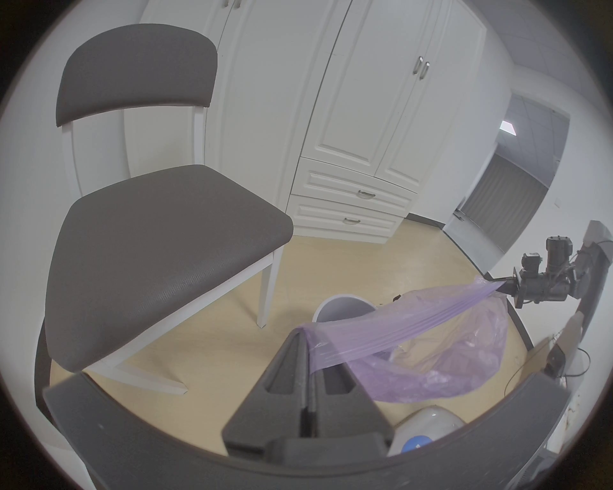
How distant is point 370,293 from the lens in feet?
2.578

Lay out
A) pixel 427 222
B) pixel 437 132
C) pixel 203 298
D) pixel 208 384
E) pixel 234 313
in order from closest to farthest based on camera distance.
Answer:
1. pixel 203 298
2. pixel 208 384
3. pixel 234 313
4. pixel 437 132
5. pixel 427 222

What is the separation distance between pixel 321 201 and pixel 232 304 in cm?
63.2

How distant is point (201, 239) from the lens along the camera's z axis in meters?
0.192

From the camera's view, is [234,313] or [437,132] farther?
[437,132]

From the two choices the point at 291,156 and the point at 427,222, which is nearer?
the point at 291,156

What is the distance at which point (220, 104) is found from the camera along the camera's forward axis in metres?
0.448

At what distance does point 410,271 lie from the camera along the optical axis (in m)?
1.033

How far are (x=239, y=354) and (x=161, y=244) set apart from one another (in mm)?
442

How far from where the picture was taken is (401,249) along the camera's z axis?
1.219 meters

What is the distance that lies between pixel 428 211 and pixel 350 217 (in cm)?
157.5

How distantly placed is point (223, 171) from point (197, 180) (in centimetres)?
39.2

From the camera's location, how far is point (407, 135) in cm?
64.2

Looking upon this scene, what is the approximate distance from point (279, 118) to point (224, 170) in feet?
1.030

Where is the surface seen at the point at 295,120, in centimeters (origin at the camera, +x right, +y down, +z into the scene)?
(-4.4, -49.2, 55.0)

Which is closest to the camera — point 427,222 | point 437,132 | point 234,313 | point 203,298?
point 203,298

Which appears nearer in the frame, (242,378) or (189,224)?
(189,224)

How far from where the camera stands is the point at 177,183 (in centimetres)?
27.3

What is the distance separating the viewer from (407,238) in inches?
55.35

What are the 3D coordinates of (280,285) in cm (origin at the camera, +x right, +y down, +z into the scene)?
(-11.0, 17.1, 69.0)

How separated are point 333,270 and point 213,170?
690 mm

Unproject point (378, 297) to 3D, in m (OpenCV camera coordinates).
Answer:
(0.367, 0.264, 0.779)

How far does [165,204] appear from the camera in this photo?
0.218 metres
